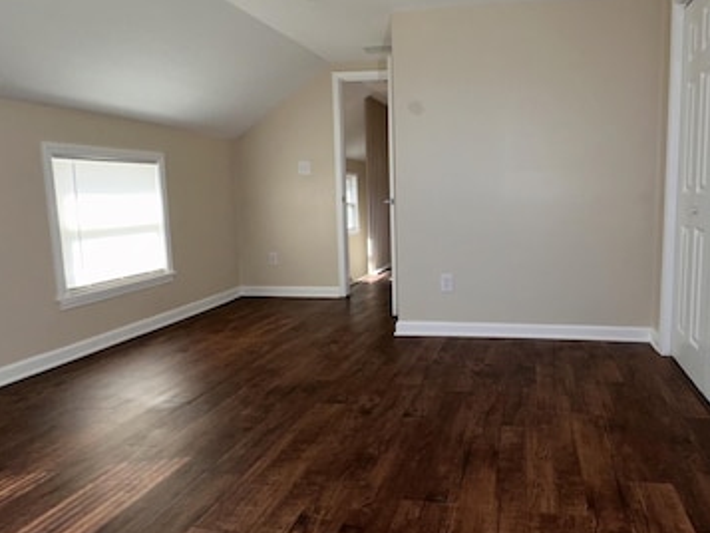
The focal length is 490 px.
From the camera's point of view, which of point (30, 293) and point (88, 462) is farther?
point (30, 293)

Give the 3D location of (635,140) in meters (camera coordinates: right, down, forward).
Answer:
(1.77, -0.80, 2.75)

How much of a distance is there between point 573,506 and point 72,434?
82.5 inches

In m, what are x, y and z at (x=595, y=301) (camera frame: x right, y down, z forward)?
(1.61, 0.24, 3.02)

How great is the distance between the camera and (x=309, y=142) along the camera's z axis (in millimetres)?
4705

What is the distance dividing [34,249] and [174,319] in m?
1.26

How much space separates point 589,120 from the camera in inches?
112

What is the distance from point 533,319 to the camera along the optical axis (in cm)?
318

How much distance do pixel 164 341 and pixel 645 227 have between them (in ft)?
11.1

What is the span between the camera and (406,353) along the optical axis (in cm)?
313

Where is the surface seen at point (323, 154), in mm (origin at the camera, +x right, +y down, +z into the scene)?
(-240, -1054, 4678)

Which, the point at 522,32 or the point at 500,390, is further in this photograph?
the point at 522,32

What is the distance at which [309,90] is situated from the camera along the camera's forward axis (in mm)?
4607

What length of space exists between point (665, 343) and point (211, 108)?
377 cm

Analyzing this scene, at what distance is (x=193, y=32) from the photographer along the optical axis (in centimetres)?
321

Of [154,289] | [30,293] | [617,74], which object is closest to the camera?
[617,74]

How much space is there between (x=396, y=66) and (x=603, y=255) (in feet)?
6.06

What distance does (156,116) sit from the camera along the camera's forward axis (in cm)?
399

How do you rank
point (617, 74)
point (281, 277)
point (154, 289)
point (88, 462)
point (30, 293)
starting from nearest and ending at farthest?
point (88, 462)
point (617, 74)
point (30, 293)
point (154, 289)
point (281, 277)

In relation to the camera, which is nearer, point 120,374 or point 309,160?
point 120,374

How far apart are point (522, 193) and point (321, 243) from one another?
2.28 m

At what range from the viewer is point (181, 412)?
101 inches

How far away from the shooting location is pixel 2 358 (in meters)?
3.16
